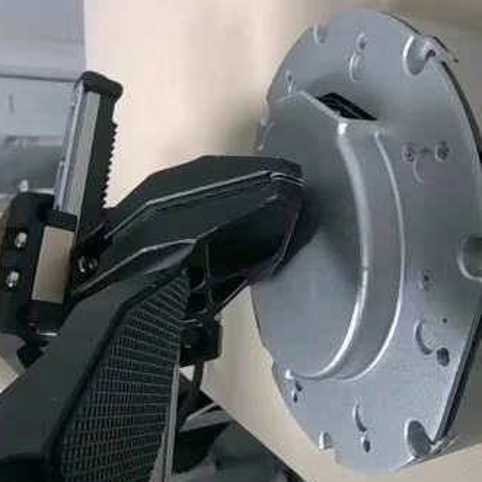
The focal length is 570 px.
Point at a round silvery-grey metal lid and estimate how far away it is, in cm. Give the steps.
Pixel: (369, 316)
Endpoints: (373, 470), (387, 15)
Apparent span = √((387 - 373)² + (470 - 15)²) = 455 px
Real span ≈ 8.2 cm
Depth = focal length · real span / apparent span = 570 · 8.2 / 455 = 10.3 cm
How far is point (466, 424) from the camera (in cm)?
9.1
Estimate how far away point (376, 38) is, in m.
0.103
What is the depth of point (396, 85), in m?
0.096
